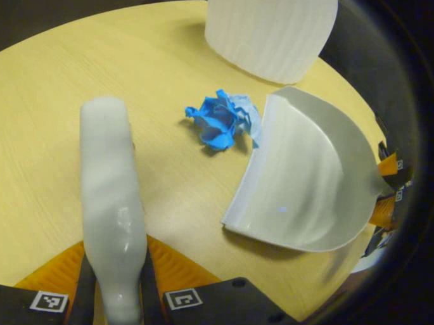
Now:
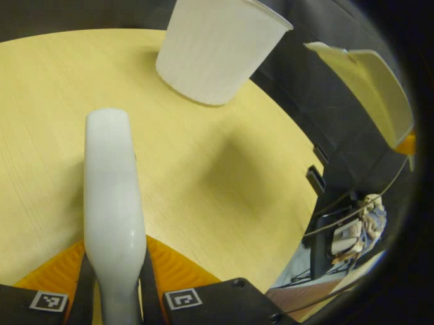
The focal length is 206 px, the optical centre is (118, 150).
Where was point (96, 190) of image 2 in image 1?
moved
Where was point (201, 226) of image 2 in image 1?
hidden
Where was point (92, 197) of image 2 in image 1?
moved
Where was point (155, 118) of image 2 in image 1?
hidden
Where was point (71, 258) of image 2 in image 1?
on the gripper
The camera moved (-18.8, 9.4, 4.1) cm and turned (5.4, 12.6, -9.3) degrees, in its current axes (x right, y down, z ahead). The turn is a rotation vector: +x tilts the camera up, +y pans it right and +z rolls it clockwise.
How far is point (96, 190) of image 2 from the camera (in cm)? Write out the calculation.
Same point in image 1: it moved, so can't triangulate
Depth by eye ≈ 12.7 cm
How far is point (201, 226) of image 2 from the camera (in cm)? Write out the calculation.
Same point in image 1: hidden, so can't triangulate
Depth by eye ≈ 23.4 cm
